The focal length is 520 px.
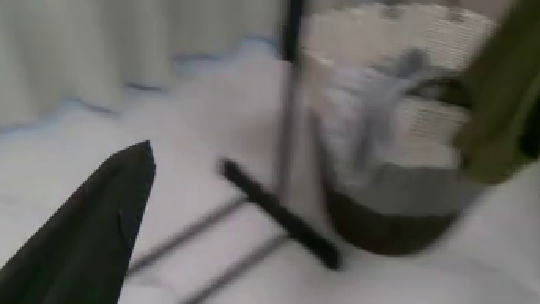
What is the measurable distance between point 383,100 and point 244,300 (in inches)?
20.49

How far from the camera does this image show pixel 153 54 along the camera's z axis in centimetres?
143.9

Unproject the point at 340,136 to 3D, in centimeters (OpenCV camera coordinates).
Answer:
(12.3, -2.6, 86.2)

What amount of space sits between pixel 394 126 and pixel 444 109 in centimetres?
8.6

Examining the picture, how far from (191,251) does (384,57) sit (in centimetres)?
60.4

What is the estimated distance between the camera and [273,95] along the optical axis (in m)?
1.550

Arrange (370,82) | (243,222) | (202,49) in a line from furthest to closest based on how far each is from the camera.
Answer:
(202,49)
(243,222)
(370,82)

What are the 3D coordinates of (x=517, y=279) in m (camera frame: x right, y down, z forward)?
(0.572, 0.295, 1.120)

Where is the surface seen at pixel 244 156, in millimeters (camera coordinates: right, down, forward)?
(-61, 14, 1356)

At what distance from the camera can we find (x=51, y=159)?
1.315 metres

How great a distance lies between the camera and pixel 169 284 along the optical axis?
1.070 m

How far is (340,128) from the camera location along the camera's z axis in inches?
33.74

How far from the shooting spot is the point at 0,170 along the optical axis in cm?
127.9

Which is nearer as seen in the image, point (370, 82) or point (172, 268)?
point (370, 82)

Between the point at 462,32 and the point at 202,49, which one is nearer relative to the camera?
the point at 462,32

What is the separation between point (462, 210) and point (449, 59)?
0.332 metres

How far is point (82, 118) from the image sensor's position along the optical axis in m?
1.433

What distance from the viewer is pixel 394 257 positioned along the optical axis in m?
1.145

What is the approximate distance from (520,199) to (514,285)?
0.934 feet

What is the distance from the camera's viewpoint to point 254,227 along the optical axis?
1.183 meters

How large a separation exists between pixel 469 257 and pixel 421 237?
0.166 meters

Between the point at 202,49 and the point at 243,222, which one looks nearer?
the point at 243,222

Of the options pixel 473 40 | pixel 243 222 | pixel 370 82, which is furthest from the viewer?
pixel 243 222
